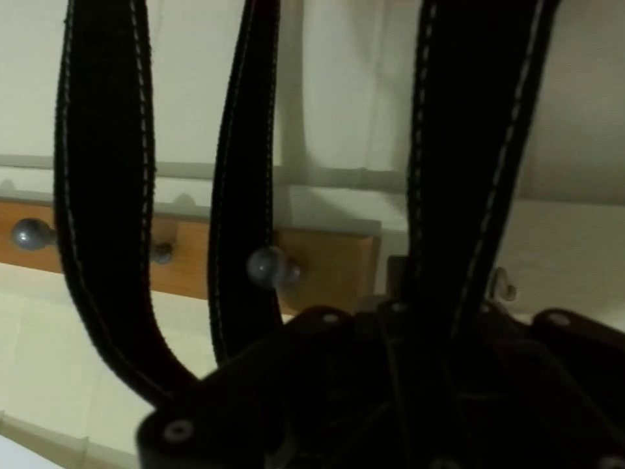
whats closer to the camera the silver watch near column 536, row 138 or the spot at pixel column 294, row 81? Not in frame.
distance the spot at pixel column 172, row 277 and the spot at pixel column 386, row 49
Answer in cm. 17
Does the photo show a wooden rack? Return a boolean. True
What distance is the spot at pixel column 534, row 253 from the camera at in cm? 21
